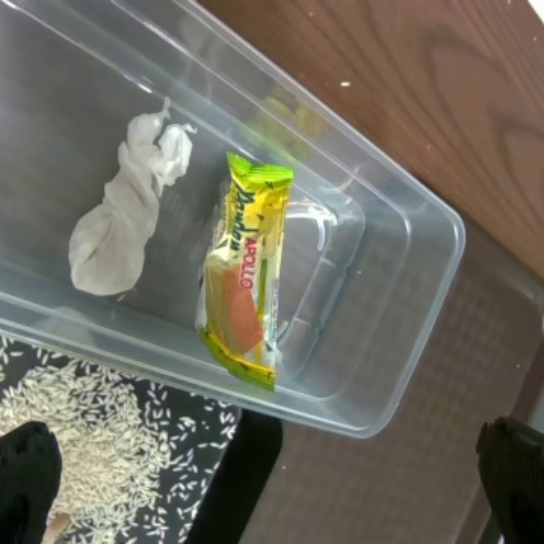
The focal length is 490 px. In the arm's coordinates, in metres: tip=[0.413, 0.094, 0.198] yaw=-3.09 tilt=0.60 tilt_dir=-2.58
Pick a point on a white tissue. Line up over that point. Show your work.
White tissue: pixel (115, 227)
Where the gripper would land: (82, 286)
Gap right in the image ≈ 0.017 m
Gap up in the image ≈ 0.028 m
Image right, in the arm's axes = (cos(yaw), sin(yaw)) = (cos(-3.09), sin(-3.09)) = (-0.999, -0.052)
Image up, in the arm's axes = (-sin(yaw), cos(yaw)) = (0.052, -0.999)
Move = gap right · image right + gap up · image up = 0.017 · (-0.999, -0.052) + 0.028 · (0.052, -0.999) = (-0.016, -0.029) m
Target = tip + move = (0.413, 0.094) + (-0.016, -0.029) = (0.397, 0.065) m
Distance to move = √((-0.016)² + (-0.029)²) = 0.033 m
Lined up to begin with (within 0.02 m)? 0.033 ≥ 0.02, so no
